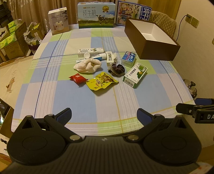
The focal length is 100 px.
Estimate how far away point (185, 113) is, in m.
0.132
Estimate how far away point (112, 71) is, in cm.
40.7
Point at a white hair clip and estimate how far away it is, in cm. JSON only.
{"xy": [110, 58], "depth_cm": 43.6}
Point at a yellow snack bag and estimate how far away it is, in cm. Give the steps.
Pixel: (101, 83)
Endpoints: (88, 87), (110, 76)
Apparent size = √((110 − 88)² + (87 − 76)²) = 25 px
Real size ≈ 9.4 cm
Distance from the camera = focal length × real size ÷ apparent size = 100 × 9.4 ÷ 25 = 37.6 cm
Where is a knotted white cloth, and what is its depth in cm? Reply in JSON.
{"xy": [87, 65], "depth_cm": 37.1}
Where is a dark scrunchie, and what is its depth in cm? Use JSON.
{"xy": [117, 69], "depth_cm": 37.7}
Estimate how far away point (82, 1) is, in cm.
110.4
